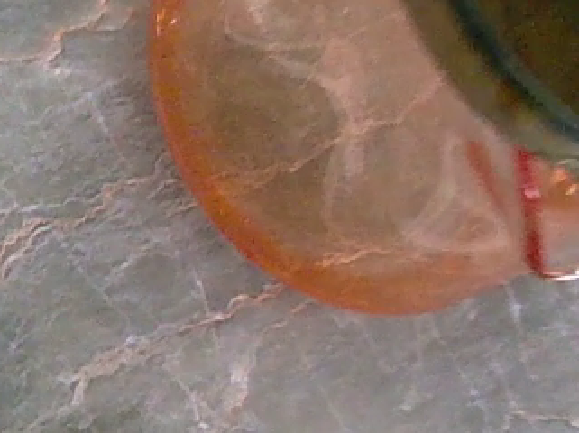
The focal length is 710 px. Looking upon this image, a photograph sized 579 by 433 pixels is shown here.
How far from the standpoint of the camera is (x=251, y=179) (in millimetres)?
143

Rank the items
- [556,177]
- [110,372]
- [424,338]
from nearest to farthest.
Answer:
[556,177]
[110,372]
[424,338]

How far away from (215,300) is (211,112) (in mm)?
38

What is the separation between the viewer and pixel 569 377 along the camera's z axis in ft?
0.609

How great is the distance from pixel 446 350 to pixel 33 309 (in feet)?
0.310

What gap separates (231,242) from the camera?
145mm

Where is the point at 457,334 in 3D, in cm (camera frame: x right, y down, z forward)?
(4.2, 2.9, 17.3)

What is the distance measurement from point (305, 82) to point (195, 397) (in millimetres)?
68

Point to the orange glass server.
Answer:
[307, 157]

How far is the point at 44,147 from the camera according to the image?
13.9cm

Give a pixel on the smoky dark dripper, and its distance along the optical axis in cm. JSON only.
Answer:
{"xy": [576, 13], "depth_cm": 7.2}

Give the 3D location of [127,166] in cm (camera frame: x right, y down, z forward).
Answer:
(-3.2, -1.0, 14.5)

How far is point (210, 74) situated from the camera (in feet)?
0.476

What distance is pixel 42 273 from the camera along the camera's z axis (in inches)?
5.32

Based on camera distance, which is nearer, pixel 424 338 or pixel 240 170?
pixel 240 170

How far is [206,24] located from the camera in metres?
0.147

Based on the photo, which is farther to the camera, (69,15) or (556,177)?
(69,15)

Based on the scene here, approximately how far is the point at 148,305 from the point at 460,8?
9.5 centimetres

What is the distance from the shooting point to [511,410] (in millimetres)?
176
